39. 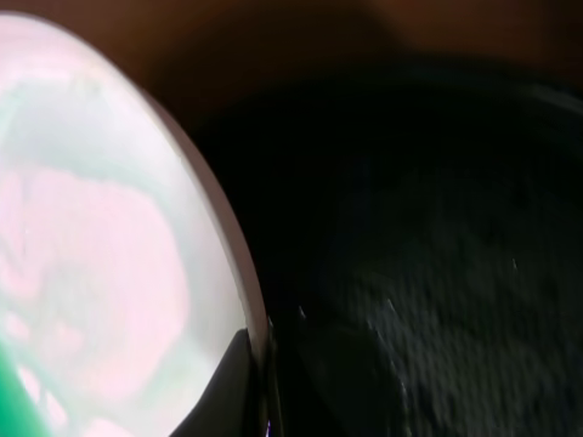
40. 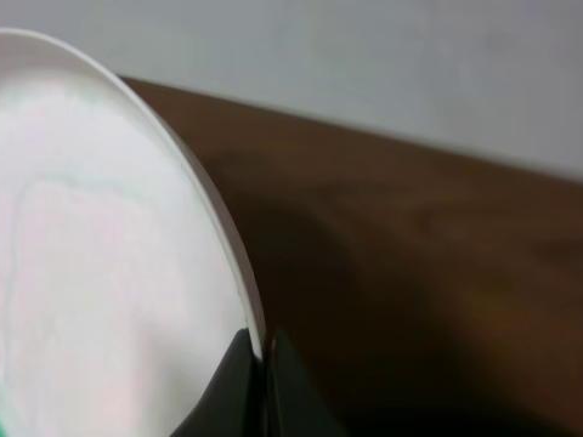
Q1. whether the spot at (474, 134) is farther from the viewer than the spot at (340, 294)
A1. yes

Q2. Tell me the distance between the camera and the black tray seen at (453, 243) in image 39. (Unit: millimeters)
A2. The camera is 208mm from the black tray seen at (453, 243) in image 39.

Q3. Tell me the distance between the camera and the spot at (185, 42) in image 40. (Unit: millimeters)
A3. Depth: 406mm.

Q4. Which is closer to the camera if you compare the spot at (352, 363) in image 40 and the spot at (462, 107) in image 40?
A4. the spot at (352, 363) in image 40

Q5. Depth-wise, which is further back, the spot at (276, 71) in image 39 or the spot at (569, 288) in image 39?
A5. The farther one is the spot at (276, 71) in image 39.

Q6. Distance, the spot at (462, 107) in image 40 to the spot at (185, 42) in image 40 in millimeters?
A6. Somewhere around 283mm.

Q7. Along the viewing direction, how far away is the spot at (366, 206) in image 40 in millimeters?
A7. Close to 385mm.

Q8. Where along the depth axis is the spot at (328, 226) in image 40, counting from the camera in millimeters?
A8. About 369mm.

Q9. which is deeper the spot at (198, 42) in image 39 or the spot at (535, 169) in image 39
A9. I'd go with the spot at (198, 42) in image 39.

